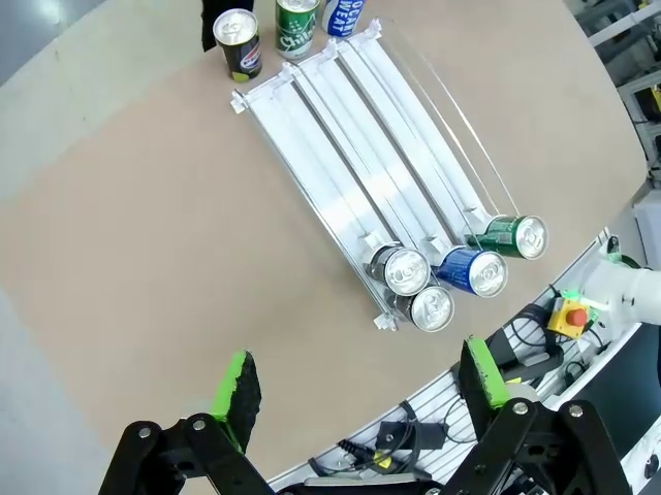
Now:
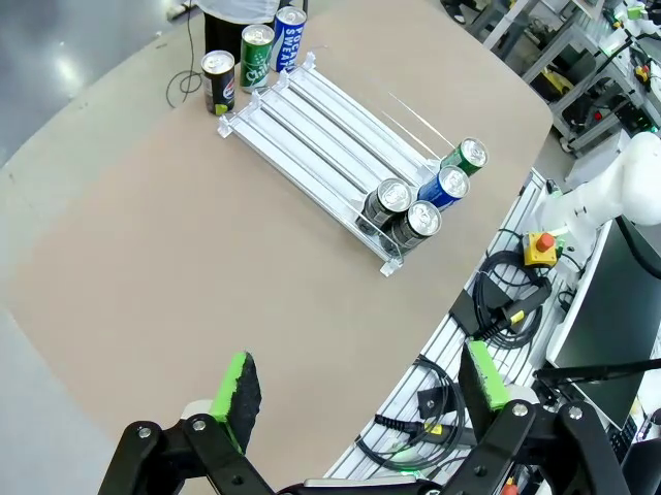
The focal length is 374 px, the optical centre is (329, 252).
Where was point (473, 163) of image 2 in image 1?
[522, 251]
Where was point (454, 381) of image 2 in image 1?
[423, 420]
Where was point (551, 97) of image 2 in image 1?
[651, 116]
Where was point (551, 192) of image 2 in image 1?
[610, 251]
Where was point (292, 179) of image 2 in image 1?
[304, 188]
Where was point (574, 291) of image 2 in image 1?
[586, 365]
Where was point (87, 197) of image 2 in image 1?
[74, 157]
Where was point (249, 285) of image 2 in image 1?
[223, 300]
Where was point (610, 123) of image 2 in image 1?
out of view
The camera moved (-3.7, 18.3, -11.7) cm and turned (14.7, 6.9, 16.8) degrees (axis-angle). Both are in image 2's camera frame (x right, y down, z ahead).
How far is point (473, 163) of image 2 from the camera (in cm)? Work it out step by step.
Same point in image 1: (522, 251)
Lens distortion: too large to triangulate
Depth by eye ≈ 53.3 cm
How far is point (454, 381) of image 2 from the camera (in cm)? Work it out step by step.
Same point in image 1: (423, 420)
Lens distortion: too large to triangulate
Depth by eye ≈ 74.4 cm
